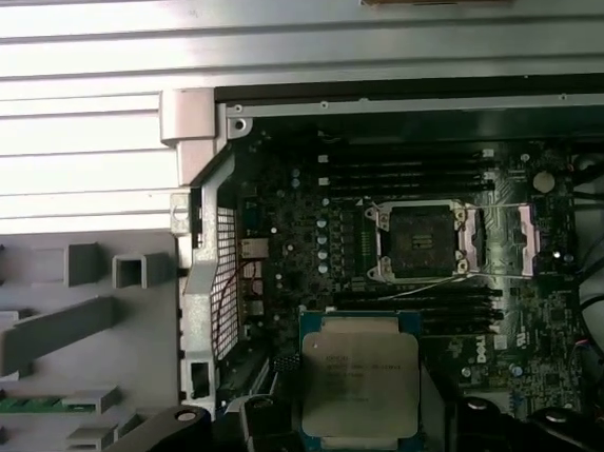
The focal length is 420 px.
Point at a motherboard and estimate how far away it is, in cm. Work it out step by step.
Pixel: (450, 233)
Edge pixels: (242, 274), (572, 281)
Size in pixels = √((572 - 242)² + (281 - 274)²) = 330 px
Actual size ≈ 29.9 cm
Distance from the camera = focal length · actual size / size in pixels = 420 · 29.9 / 330 = 38.1 cm
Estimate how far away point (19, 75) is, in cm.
41.9
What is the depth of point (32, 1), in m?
0.422
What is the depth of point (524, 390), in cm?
38.0
